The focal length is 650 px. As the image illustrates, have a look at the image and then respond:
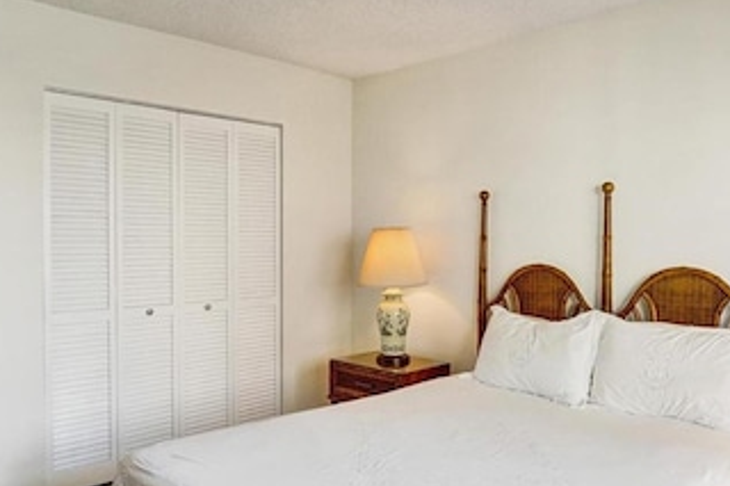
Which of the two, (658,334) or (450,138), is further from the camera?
(450,138)

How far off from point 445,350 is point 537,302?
781 mm

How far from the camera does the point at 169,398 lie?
12.7 ft

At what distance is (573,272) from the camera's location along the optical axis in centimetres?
341

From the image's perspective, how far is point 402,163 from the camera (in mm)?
4370

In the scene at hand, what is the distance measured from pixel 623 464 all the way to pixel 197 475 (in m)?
1.34

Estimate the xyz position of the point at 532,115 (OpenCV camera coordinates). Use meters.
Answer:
(0.94, -0.71, 3.60)

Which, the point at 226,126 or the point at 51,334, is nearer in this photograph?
the point at 51,334

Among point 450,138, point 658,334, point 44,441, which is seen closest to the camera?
point 658,334

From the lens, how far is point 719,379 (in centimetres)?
251

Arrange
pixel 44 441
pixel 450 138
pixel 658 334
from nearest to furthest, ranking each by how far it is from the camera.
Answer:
pixel 658 334 → pixel 44 441 → pixel 450 138

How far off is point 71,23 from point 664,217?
3.11 m

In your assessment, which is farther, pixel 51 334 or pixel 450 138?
pixel 450 138

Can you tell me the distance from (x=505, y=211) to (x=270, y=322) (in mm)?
1723

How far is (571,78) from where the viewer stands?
11.2ft

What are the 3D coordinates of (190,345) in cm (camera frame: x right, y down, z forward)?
(-104, 62, 396)

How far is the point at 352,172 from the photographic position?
476cm

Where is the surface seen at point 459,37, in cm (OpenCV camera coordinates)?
(55, -117, 370)

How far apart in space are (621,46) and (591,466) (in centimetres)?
212

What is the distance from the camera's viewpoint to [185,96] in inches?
152

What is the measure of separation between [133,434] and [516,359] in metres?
2.17

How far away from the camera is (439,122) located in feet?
13.5

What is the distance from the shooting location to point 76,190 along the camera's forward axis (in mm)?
3482
